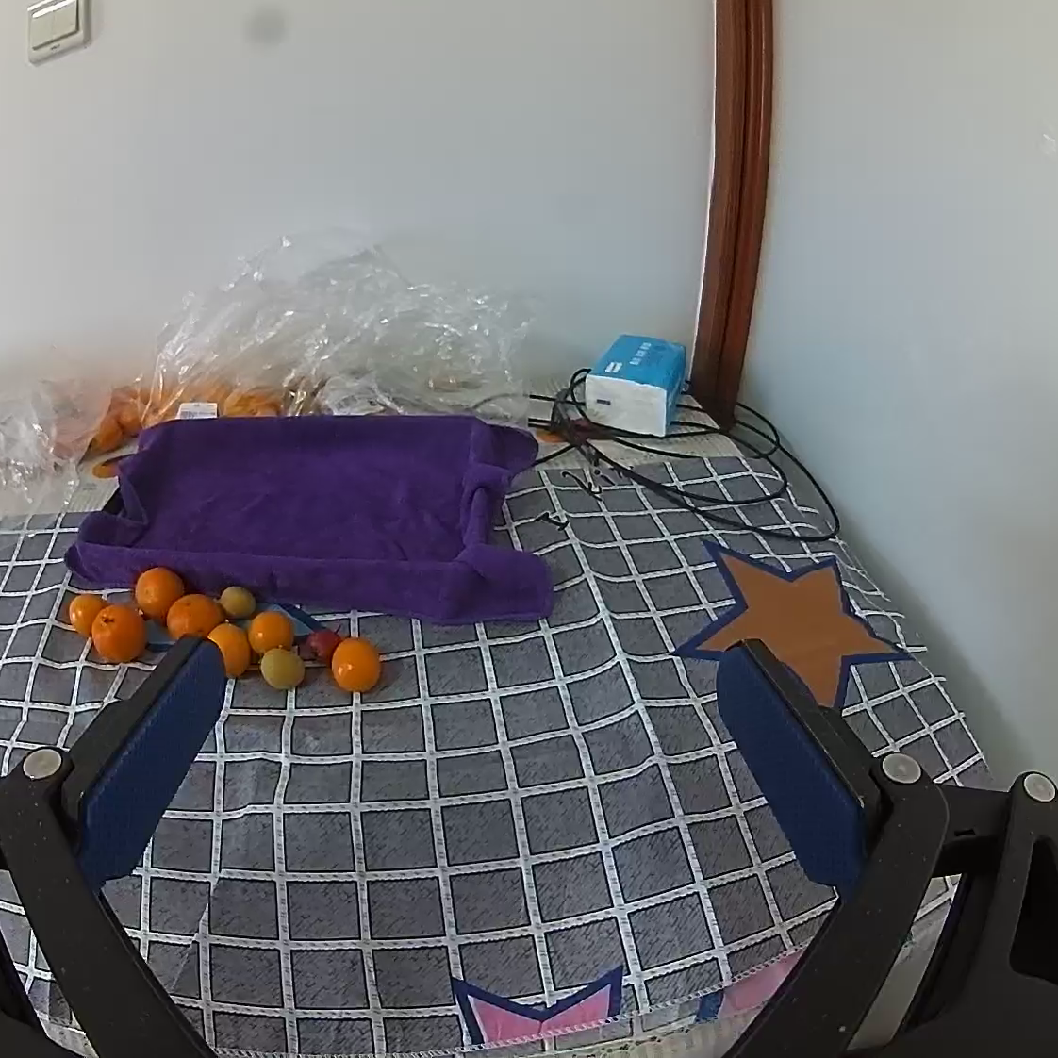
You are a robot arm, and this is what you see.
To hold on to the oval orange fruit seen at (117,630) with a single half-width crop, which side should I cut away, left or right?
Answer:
Right
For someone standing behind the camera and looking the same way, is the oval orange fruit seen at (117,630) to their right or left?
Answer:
Left
